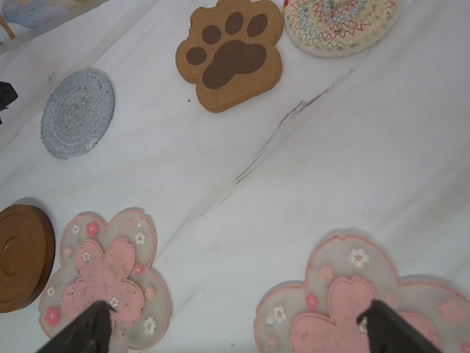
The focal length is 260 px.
Query: If you measured from the camera, would the grey coaster near (x=78, y=111) or the pink flower coaster near (x=106, y=253) be closer?
Result: The pink flower coaster.
Query: how wide is the paw near (x=228, y=58), more than 25 cm?
Result: No.
Query: what's the real distance the brown disc near (x=16, y=249) to the paw near (x=228, y=58)
Result: 31.3 cm.
